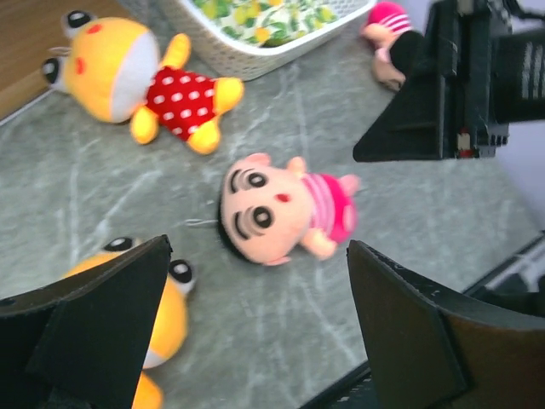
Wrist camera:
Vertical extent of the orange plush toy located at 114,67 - 8.7 cm
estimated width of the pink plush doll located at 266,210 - 16.3 cm
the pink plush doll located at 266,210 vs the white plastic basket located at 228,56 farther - The white plastic basket
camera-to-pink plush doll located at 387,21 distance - 58.2 cm
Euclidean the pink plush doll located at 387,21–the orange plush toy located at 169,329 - 60.0 cm
